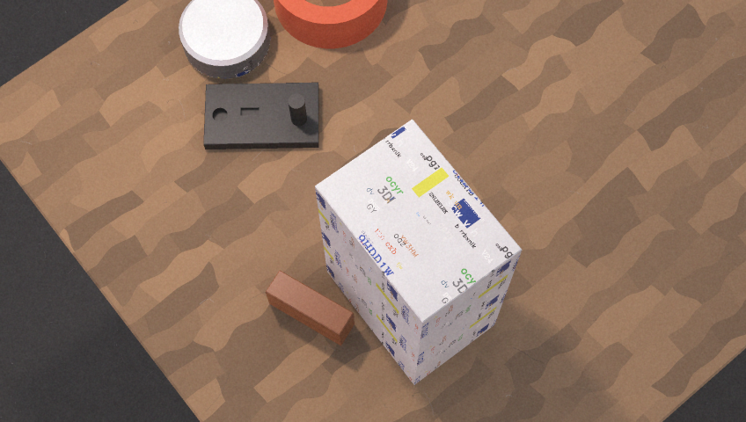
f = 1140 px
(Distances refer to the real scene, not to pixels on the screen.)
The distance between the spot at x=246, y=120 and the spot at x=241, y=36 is 3.2 inches.
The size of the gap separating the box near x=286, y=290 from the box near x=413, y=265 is 0.4 inches.
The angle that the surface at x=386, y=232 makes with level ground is 0 degrees.
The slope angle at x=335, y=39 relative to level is 90 degrees.
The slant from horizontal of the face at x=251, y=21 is 0 degrees.
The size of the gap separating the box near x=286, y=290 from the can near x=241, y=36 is 8.3 inches.
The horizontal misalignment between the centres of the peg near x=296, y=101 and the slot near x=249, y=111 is 1.9 inches.
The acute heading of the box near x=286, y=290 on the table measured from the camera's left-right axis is 31 degrees.
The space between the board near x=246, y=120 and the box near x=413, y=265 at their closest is 4.1 inches.
